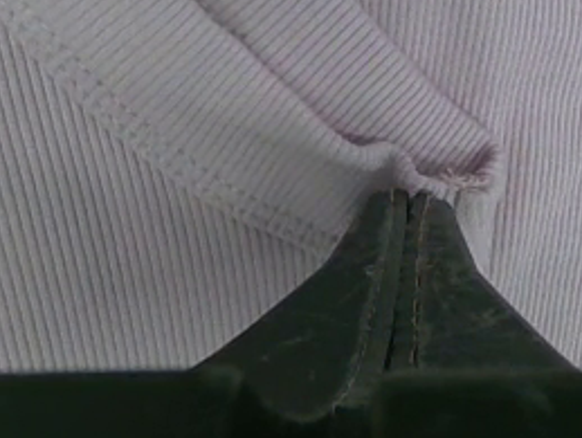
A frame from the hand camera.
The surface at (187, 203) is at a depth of 156 millimetres.
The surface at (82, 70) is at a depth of 144 millimetres.
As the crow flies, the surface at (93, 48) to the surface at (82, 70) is 4 millimetres.
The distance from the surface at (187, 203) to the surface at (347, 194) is 27 millimetres.
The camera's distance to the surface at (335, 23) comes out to 146 millimetres.
